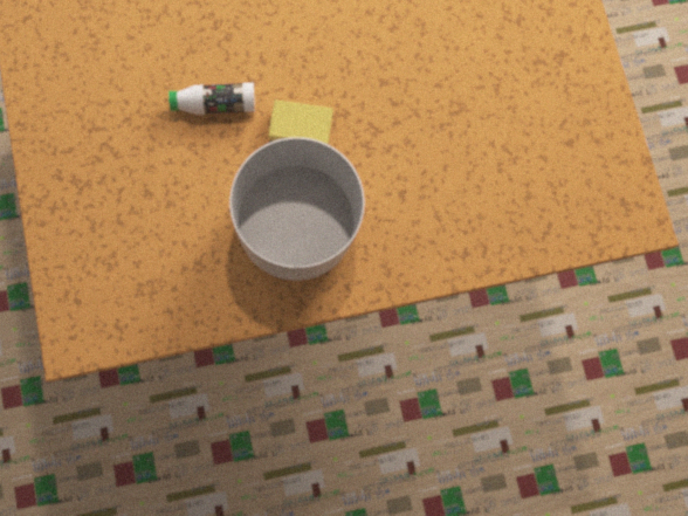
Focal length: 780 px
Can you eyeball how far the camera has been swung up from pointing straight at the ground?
about 11 deg
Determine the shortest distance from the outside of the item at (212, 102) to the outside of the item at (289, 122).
about 2.7 centimetres
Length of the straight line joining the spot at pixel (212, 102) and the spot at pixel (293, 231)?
about 22.6 centimetres
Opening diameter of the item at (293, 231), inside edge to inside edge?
about 17.5 centimetres
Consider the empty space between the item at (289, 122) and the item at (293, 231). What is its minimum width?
about 2.9 centimetres
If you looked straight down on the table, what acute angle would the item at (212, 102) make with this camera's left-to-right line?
about 4 deg
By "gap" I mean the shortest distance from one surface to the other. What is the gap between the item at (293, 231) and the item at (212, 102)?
about 9.1 centimetres
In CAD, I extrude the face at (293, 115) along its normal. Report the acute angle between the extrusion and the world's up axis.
about 0 deg
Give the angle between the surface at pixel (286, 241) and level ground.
about 0 deg
